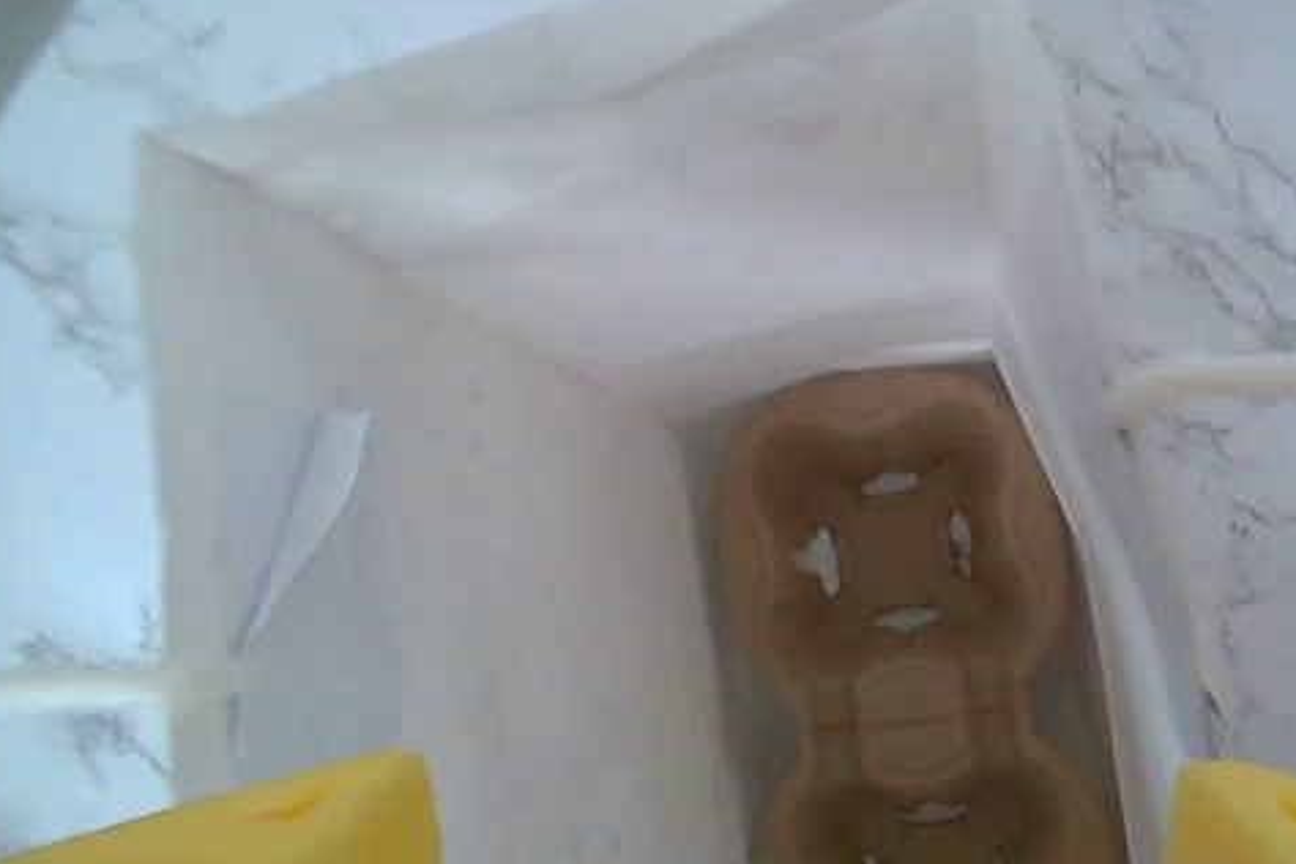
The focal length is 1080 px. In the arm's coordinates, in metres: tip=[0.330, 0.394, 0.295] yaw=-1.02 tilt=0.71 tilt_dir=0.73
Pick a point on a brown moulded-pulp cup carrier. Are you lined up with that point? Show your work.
Brown moulded-pulp cup carrier: pixel (920, 663)
Going straight down, the gripper lands at: (927, 702)
Gap right in the image ~ -0.001 m
Gap up in the image ~ 0.011 m
Image right, in the arm's axes = (cos(yaw), sin(yaw)) = (cos(-1.02), sin(-1.02)) = (0.523, -0.852)
Image up, in the arm's axes = (-sin(yaw), cos(yaw)) = (0.852, 0.523)
Move = gap right * image right + gap up * image up = -0.001 * (0.523, -0.852) + 0.011 * (0.852, 0.523) = (0.009, 0.007) m
Goal = tip + move = (0.330, 0.394) + (0.009, 0.007) = (0.339, 0.401) m
Distance to move = sqrt(0.009**2 + 0.007**2) = 0.011 m
Lined up (within 0.02 m)? 0.011 < 0.02, so yes
